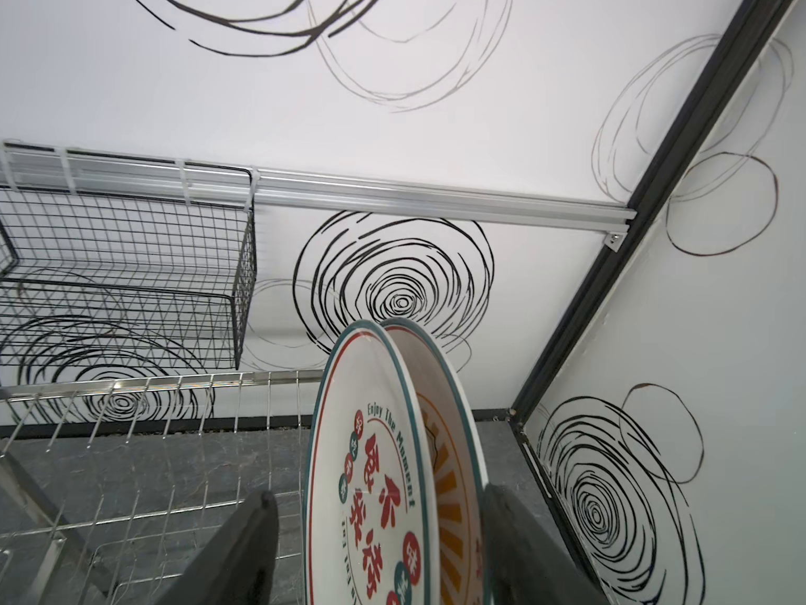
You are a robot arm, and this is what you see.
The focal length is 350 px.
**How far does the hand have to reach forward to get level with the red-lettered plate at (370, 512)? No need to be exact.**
around 6 centimetres

